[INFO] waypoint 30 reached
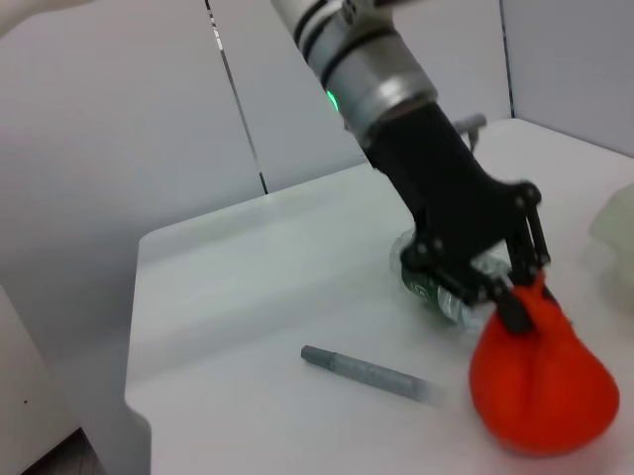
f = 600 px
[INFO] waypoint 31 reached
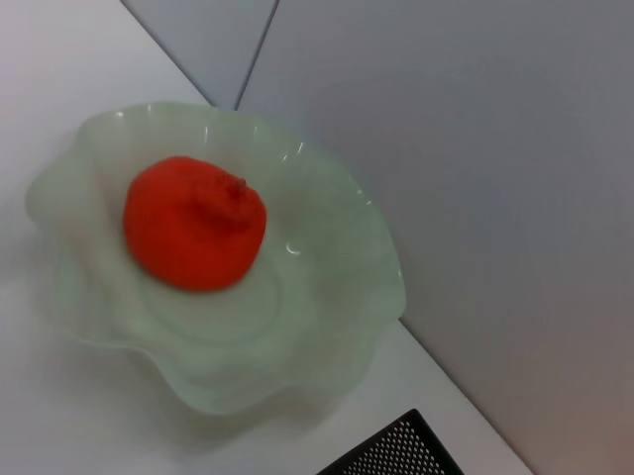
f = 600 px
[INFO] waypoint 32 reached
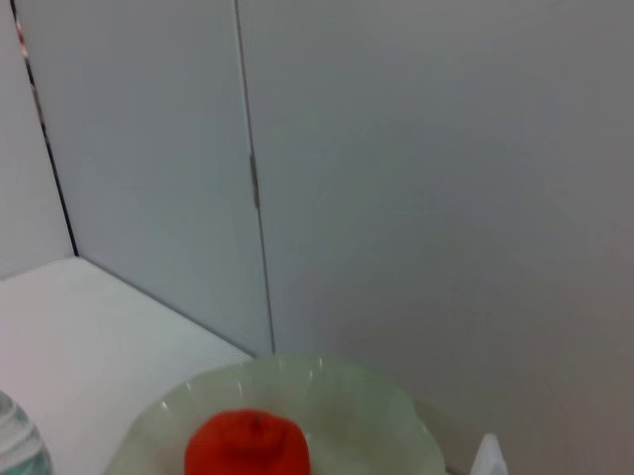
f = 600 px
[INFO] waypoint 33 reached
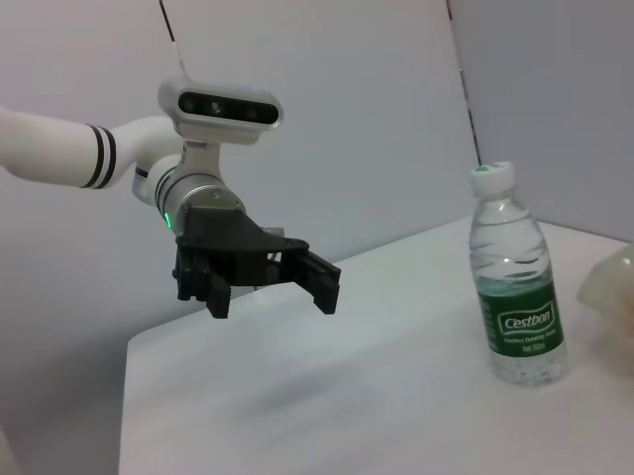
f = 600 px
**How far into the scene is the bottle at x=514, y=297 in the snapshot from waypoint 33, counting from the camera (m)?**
The bottle at x=514, y=297 in the snapshot from waypoint 33 sits about 0.462 m away.

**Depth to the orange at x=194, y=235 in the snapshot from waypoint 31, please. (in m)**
The orange at x=194, y=235 in the snapshot from waypoint 31 sits about 0.343 m away.

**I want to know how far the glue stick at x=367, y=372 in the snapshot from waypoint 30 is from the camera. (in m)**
Looks like 0.459 m.

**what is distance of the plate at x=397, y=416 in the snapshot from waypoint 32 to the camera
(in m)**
Depth: 0.428 m.

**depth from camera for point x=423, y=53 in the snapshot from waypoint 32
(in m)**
0.337 m, roughly.

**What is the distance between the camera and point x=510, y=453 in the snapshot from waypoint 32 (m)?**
Somewhere near 0.398 m.

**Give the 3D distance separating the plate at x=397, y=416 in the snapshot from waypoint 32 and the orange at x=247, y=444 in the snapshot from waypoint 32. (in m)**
Around 0.109 m, point to point.

